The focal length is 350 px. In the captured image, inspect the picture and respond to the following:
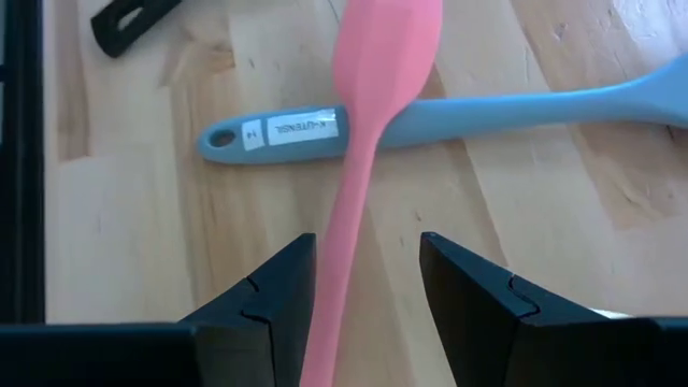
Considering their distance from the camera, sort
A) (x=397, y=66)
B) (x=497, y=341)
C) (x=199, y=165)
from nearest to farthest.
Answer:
(x=497, y=341) → (x=397, y=66) → (x=199, y=165)

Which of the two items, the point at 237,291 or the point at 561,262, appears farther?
the point at 561,262

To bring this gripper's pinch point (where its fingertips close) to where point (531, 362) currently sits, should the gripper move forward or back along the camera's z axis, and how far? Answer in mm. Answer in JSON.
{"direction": "back", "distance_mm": 52}

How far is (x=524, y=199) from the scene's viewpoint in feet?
0.457

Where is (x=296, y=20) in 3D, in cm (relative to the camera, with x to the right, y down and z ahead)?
(-2.2, -8.2, 17.0)

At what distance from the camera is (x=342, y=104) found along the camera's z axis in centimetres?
13.9

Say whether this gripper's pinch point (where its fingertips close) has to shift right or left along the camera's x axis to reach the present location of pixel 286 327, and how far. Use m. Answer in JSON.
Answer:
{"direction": "left", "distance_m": 0.021}

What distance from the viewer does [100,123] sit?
0.164 meters

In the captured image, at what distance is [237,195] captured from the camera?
0.149m

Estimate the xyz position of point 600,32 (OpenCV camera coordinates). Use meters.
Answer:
(0.116, -0.071, 0.156)

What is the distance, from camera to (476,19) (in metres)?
0.162

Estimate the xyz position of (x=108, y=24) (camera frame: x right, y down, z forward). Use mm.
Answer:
(-113, -80, 167)

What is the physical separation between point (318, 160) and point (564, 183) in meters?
0.101

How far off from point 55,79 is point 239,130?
0.109 meters

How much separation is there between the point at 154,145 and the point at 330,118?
84 millimetres

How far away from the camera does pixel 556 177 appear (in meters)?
0.141

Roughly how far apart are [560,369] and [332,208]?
102mm

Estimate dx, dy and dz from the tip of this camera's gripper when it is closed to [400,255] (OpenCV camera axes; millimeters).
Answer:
(12, 7, 28)

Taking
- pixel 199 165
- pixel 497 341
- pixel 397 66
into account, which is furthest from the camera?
pixel 199 165

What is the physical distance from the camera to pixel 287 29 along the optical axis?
169 millimetres

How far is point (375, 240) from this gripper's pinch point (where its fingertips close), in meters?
0.031

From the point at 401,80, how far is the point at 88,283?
0.151m

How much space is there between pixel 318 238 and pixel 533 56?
12.4 centimetres

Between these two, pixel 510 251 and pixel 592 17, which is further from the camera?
pixel 592 17

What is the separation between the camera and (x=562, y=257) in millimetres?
133

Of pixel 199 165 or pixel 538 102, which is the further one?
pixel 199 165

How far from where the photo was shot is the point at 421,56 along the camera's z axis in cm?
13.2
